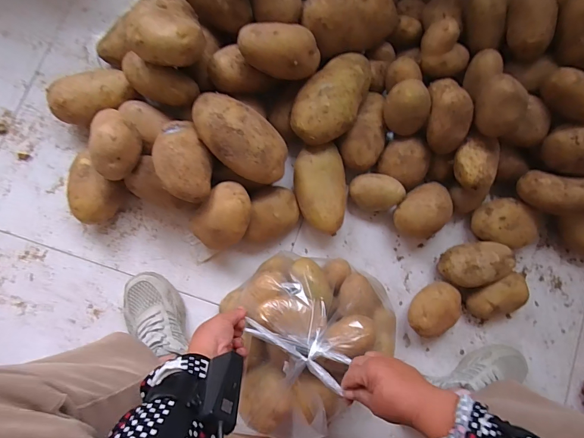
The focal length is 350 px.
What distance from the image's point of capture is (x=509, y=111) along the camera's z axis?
0.559m

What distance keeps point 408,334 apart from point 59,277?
2.229ft

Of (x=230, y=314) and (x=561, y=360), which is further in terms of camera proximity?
(x=561, y=360)

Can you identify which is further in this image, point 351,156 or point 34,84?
point 34,84

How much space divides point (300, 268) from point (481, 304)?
1.150 feet

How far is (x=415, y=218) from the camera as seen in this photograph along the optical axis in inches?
24.42

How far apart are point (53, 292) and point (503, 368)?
0.849 m

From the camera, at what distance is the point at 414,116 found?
61.5cm

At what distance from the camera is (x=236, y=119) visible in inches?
22.23

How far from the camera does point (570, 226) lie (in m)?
0.649

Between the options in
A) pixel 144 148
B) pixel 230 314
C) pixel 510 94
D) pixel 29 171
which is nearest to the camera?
pixel 230 314

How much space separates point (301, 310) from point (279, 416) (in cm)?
15.4

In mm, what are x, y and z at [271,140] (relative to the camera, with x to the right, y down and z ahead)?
(-34, -129, 581)

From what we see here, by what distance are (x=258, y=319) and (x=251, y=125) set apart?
1.000 feet

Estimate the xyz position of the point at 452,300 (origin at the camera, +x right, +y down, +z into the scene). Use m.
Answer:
(0.294, 0.149, 0.626)

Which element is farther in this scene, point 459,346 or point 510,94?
point 459,346

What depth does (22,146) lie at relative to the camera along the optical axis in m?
0.714

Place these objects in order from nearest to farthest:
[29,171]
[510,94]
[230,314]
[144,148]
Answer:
1. [230,314]
2. [510,94]
3. [144,148]
4. [29,171]

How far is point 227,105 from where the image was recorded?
57.1cm

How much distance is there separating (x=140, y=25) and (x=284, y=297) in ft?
1.493

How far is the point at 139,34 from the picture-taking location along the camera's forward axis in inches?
21.10

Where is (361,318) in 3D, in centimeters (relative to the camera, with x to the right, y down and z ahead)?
(10.7, 15.4, 53.1)

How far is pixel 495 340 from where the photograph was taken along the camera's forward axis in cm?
68.1
